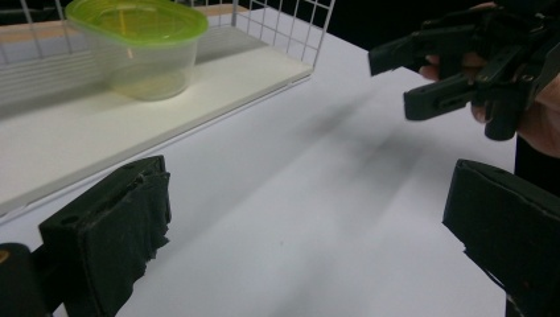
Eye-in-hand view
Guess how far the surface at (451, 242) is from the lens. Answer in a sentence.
The surface at (451, 242) sits 0.228 m from the camera.
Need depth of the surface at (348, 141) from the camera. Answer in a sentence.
As far as I can tell, the surface at (348, 141) is 0.302 m from the camera.
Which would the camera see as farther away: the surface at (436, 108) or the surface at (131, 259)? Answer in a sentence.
From the camera's viewpoint, the farther of the surface at (436, 108) and the surface at (131, 259) is the surface at (436, 108).
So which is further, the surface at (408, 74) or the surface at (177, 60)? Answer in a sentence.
Of the surface at (408, 74) and the surface at (177, 60), the more distant from the viewpoint is the surface at (408, 74).
